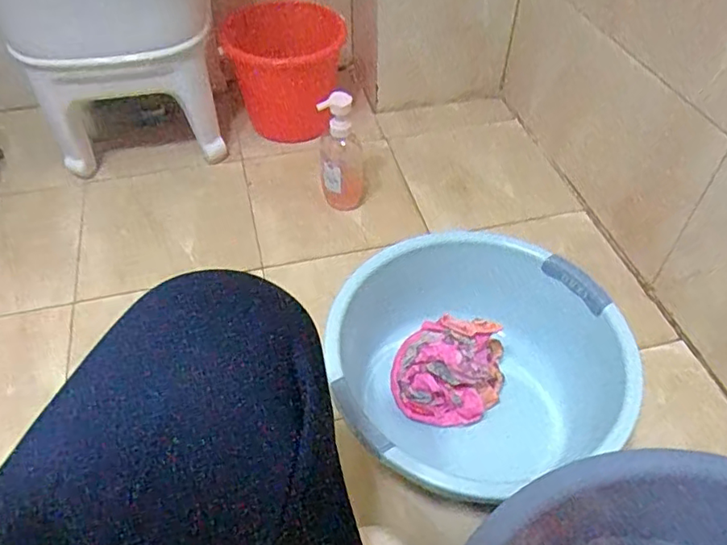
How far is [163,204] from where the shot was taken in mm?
1041

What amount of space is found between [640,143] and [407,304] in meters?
0.47

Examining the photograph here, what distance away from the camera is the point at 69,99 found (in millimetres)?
1022

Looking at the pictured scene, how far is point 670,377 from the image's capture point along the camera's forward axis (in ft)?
2.58

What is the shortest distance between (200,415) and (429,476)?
0.31 metres

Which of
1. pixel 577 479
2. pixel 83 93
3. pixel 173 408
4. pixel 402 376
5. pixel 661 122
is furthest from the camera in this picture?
pixel 83 93

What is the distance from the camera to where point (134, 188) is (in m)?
1.04

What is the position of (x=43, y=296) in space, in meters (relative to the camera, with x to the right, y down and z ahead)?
(-0.500, 0.037, 0.884)

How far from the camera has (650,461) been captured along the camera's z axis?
534 mm

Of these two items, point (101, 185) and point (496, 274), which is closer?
point (496, 274)

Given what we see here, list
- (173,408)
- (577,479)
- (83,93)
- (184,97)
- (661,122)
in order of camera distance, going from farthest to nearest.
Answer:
(184,97) → (83,93) → (661,122) → (577,479) → (173,408)

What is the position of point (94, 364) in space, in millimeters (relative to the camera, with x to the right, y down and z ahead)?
(-148, 50, 311)

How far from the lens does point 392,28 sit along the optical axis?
112.0cm

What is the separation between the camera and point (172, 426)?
1.123ft

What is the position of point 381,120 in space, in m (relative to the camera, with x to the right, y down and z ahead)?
(0.041, -0.344, 1.280)

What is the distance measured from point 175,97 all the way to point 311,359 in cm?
85.9

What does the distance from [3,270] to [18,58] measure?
346 millimetres

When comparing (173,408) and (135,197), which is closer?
(173,408)

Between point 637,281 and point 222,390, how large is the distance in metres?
0.80

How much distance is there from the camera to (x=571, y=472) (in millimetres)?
536

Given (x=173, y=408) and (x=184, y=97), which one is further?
(x=184, y=97)

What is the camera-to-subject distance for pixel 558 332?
750mm

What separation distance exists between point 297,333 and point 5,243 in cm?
82.1
